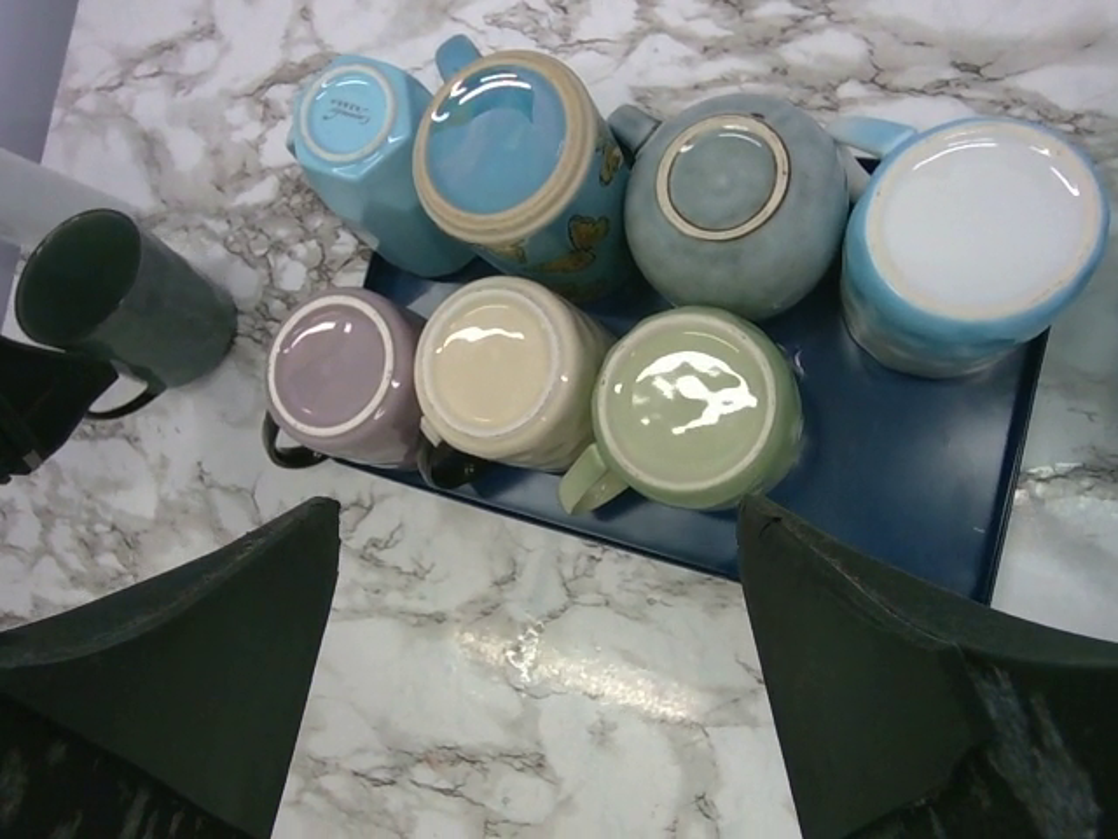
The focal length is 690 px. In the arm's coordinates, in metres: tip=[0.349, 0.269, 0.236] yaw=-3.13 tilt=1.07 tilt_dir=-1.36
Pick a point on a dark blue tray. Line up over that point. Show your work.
Dark blue tray: at (905, 471)
Going straight down, the gripper lands at: (701, 525)
Offset right in the picture ≈ 0.097 m
Offset up in the picture ≈ 0.024 m
Picture right, in the arm's axes = (cos(yaw), sin(yaw)) = (cos(-3.13), sin(-3.13)) = (-1.000, -0.012)
Picture up, in the arm's axes = (-sin(yaw), cos(yaw)) = (0.012, -1.000)
Move = offset right * picture right + offset up * picture up = 0.097 * (-1.000, -0.012) + 0.024 * (0.012, -1.000) = (-0.097, -0.025) m
Goal = tip + move = (0.349, 0.269) + (-0.097, -0.025) = (0.252, 0.244) m
Distance to move = sqrt((-0.097)^2 + (-0.025)^2) = 0.100 m
Already lined up (within 0.02 m)? 0.100 >= 0.02, so no
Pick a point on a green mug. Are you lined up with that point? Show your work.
Green mug: at (696, 394)
Going straight down, the gripper lands at: (701, 525)
Offset right in the picture ≈ 0.015 m
Offset up in the picture ≈ 0.051 m
Picture right, in the arm's axes = (cos(yaw), sin(yaw)) = (cos(-3.13), sin(-3.13)) = (-1.000, -0.012)
Picture up, in the arm's axes = (-sin(yaw), cos(yaw)) = (0.012, -1.000)
Move = offset right * picture right + offset up * picture up = 0.015 * (-1.000, -0.012) + 0.051 * (0.012, -1.000) = (-0.014, -0.051) m
Goal = tip + move = (0.349, 0.269) + (-0.014, -0.051) = (0.335, 0.218) m
Distance to move = sqrt((-0.014)^2 + (-0.051)^2) = 0.053 m
Lined up (within 0.02 m)? 0.053 >= 0.02, so no
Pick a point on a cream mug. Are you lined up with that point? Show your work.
Cream mug: at (510, 357)
Going straight down, the gripper lands at: (701, 525)
Offset right in the picture ≈ -0.066 m
Offset up in the picture ≈ 0.075 m
Picture right, in the arm's axes = (cos(yaw), sin(yaw)) = (cos(-3.13), sin(-3.13)) = (-1.000, -0.012)
Picture up, in the arm's axes = (-sin(yaw), cos(yaw)) = (0.012, -1.000)
Move = offset right * picture right + offset up * picture up = -0.066 * (-1.000, -0.012) + 0.075 * (0.012, -1.000) = (0.067, -0.074) m
Goal = tip + move = (0.349, 0.269) + (0.067, -0.074) = (0.416, 0.195) m
Distance to move = sqrt(0.067^2 + (-0.074)^2) = 0.100 m
Lined up (within 0.02 m)? 0.100 >= 0.02, so no
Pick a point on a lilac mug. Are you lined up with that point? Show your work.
Lilac mug: at (343, 401)
Going straight down, the gripper lands at: (701, 525)
Offset right in the picture ≈ -0.153 m
Offset up in the picture ≈ 0.062 m
Picture right, in the arm's axes = (cos(yaw), sin(yaw)) = (cos(-3.13), sin(-3.13)) = (-1.000, -0.012)
Picture up, in the arm's axes = (-sin(yaw), cos(yaw)) = (0.012, -1.000)
Move = offset right * picture right + offset up * picture up = -0.153 * (-1.000, -0.012) + 0.062 * (0.012, -1.000) = (0.154, -0.060) m
Goal = tip + move = (0.349, 0.269) + (0.154, -0.060) = (0.503, 0.209) m
Distance to move = sqrt(0.154^2 + (-0.060)^2) = 0.165 m
Lined up (within 0.02 m)? 0.165 >= 0.02, so no
